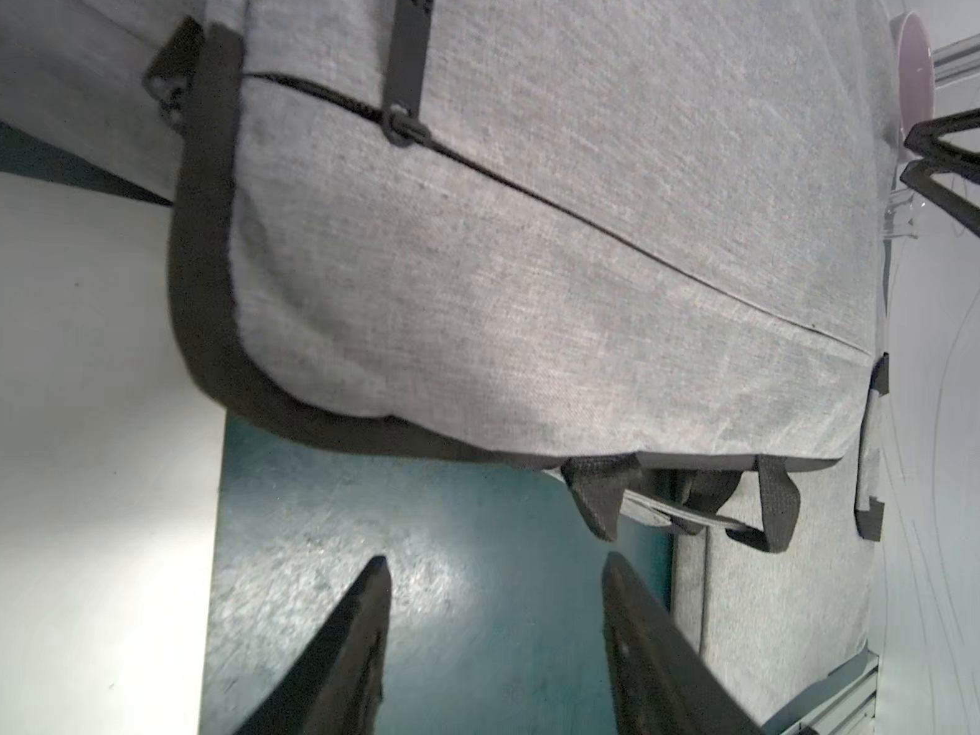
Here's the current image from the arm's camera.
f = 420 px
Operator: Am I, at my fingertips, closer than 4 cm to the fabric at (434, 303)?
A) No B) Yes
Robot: A
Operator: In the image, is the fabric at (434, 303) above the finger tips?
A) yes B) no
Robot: A
